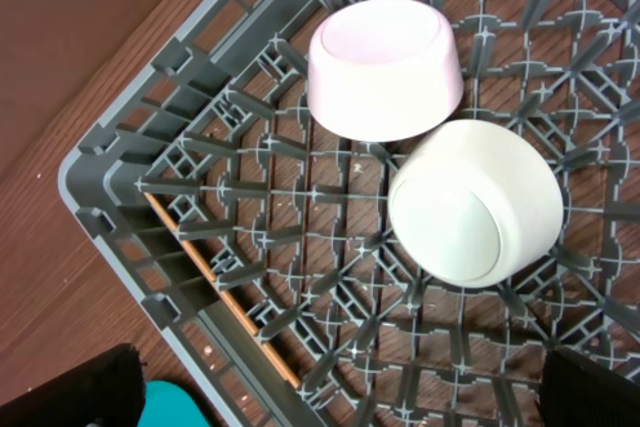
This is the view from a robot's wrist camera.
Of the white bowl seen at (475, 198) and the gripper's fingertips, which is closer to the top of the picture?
The white bowl seen at (475, 198) is closer to the top edge than the gripper's fingertips.

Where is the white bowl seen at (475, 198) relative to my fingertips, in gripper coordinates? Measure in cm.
Using the gripper's own axes, the move from the fingertips to the white bowl seen at (475, 198) is 7.9 centimeters right, 2.3 centimeters down and 15.9 centimeters forward.

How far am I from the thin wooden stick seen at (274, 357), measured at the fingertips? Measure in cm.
Roughly 31.2 centimeters.

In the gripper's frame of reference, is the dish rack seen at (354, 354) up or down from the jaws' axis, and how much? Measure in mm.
The gripper's vertical error to the dish rack seen at (354, 354), expressed in its own frame, is 205 millimeters down.

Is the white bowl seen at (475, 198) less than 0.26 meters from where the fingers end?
Yes

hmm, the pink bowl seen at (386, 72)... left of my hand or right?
Right, that's it.

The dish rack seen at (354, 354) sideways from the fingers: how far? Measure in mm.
Roughly 11 millimeters right for the dish rack seen at (354, 354).

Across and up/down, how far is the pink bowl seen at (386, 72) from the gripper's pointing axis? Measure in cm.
The alignment correction needed for the pink bowl seen at (386, 72) in gripper coordinates is 2.7 centimeters right and 4.3 centimeters up.

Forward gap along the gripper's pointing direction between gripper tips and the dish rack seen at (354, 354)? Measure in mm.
Approximately 225 millimeters.

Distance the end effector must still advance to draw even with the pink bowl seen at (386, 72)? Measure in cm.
That'd be 20.6 centimeters.

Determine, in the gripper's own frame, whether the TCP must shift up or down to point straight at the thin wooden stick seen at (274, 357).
In the gripper's own frame, pointing straight at the thin wooden stick seen at (274, 357) requires the gripper to move down.

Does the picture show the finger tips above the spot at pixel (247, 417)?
Yes.

